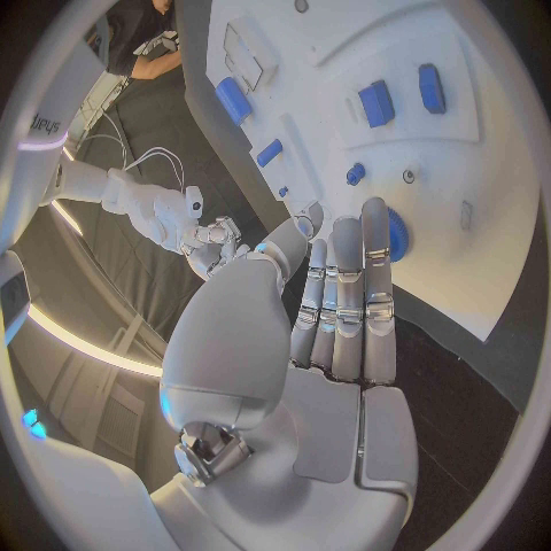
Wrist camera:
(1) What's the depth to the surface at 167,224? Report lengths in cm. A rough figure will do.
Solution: roughly 29 centimeters
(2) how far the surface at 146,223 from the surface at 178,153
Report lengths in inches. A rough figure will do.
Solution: roughly 38 inches
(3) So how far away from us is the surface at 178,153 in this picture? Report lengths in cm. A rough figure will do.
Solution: roughly 88 centimeters
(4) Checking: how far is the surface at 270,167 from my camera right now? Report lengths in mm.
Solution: roughly 259 millimeters
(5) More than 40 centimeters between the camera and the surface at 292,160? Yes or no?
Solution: no
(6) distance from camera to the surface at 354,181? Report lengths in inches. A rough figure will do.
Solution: roughly 5 inches
